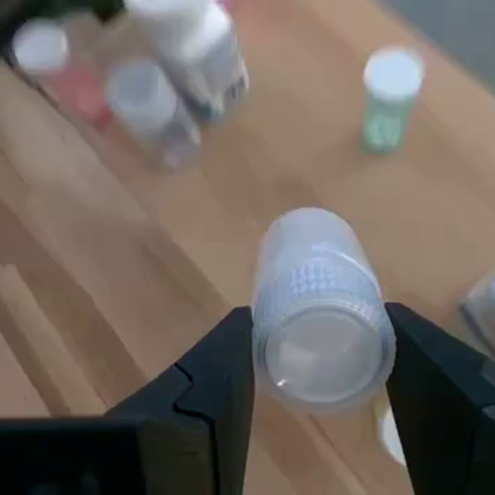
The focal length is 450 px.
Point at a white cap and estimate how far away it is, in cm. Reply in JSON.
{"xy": [395, 66], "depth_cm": 20.3}
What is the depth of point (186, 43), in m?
0.216
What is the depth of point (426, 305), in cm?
23.7
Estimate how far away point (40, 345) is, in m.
0.408
